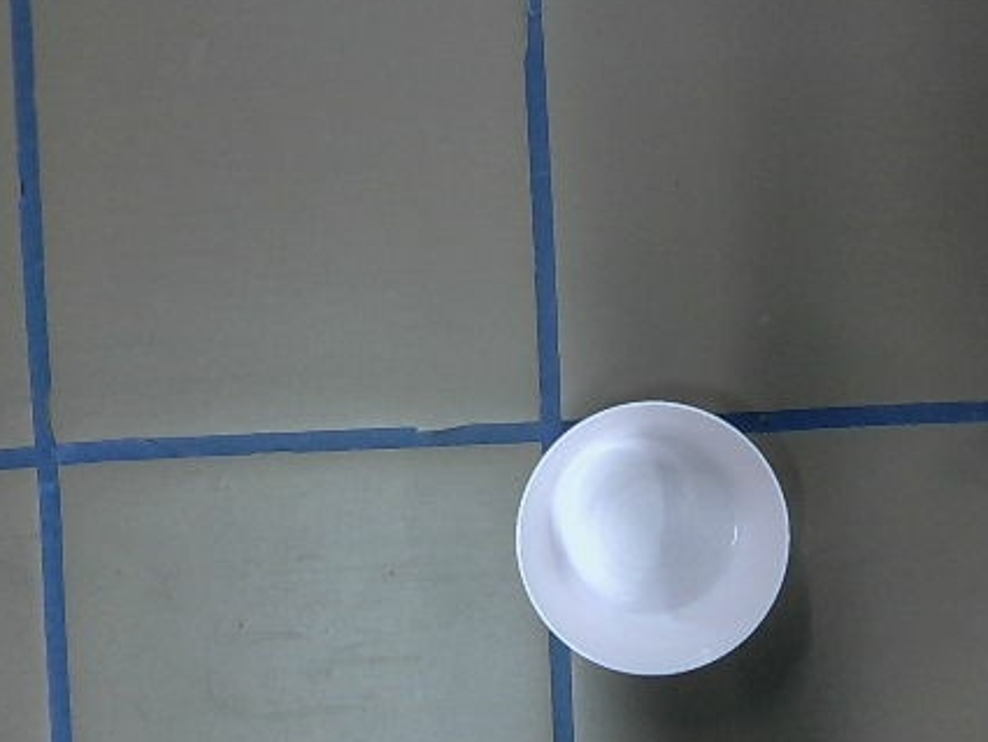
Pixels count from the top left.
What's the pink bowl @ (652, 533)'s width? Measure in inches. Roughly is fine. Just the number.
5
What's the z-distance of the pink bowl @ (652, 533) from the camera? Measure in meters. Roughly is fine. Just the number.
0.51
